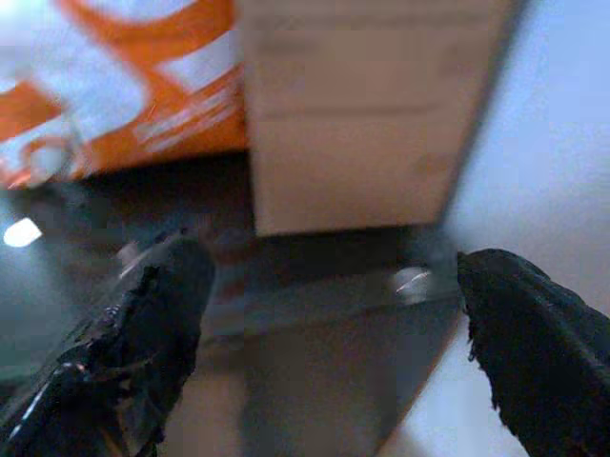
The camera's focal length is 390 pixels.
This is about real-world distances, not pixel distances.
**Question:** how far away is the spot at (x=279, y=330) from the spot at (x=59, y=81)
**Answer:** 28.9 centimeters

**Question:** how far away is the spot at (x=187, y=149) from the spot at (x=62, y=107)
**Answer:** 11.9 centimeters

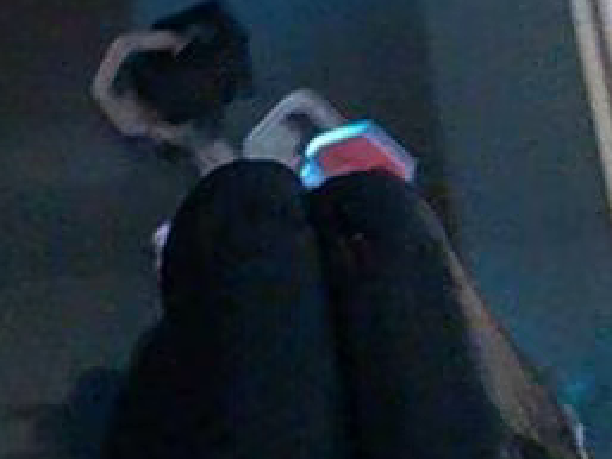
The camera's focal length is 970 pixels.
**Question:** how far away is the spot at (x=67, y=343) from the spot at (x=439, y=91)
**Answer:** 9.1 centimeters

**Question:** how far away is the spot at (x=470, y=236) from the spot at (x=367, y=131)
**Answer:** 3.1 centimeters

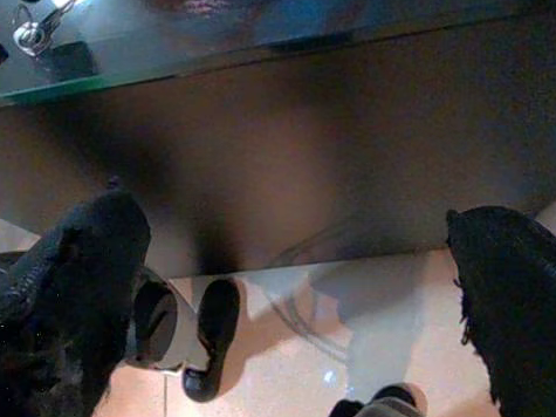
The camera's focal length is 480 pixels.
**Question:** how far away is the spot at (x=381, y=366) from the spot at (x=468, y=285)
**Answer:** 63.6 centimeters

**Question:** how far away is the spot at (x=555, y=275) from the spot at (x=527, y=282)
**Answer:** 0.6 centimeters

